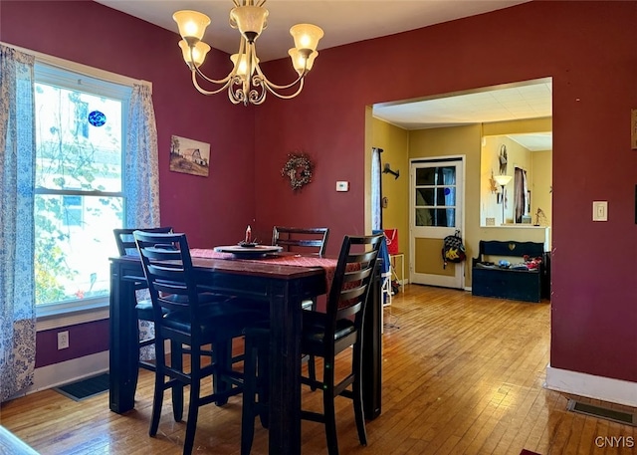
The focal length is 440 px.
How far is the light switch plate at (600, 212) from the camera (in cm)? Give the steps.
Edge pixels: (600, 200), (600, 221)
Physical span ≈ 13.5 cm
Span in pixels = 221 - 200 = 21 px
Distance = focal length × physical span / span in pixels = 440 × 13.5 / 21 = 282.9 cm
